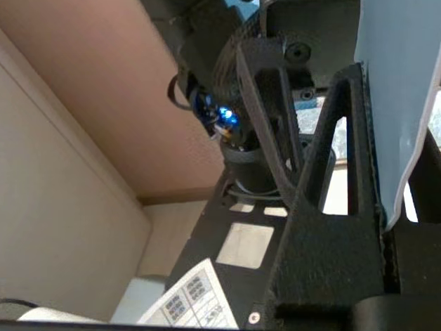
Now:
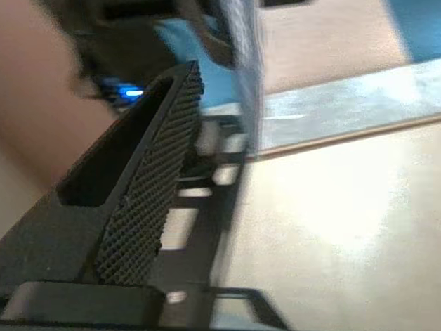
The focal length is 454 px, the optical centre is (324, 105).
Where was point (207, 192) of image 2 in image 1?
[288, 212]
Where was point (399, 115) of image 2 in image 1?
out of view
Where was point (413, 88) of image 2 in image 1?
out of view
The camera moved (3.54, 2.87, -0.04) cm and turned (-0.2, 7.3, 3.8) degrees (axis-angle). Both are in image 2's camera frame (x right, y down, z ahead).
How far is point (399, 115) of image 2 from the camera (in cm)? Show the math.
Match in image 1: out of view, so can't triangulate
Estimated depth ≈ 125.7 cm
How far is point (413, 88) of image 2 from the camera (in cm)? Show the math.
Match in image 1: out of view, so can't triangulate
Estimated depth ≈ 131.9 cm
